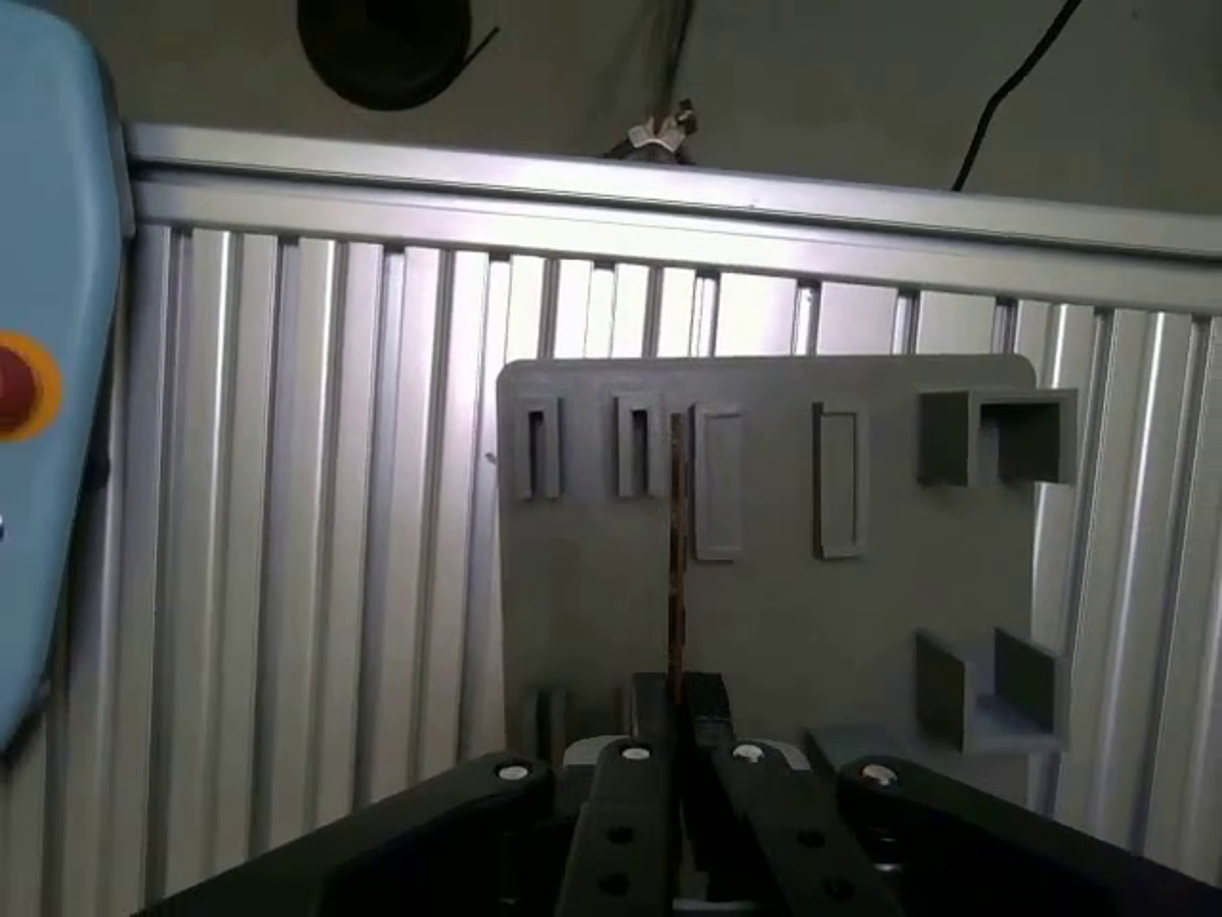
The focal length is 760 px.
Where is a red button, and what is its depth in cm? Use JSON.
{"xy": [20, 386], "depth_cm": 24.1}
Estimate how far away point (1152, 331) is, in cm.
29.6
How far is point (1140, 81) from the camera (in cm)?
108.4
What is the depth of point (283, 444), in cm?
28.9
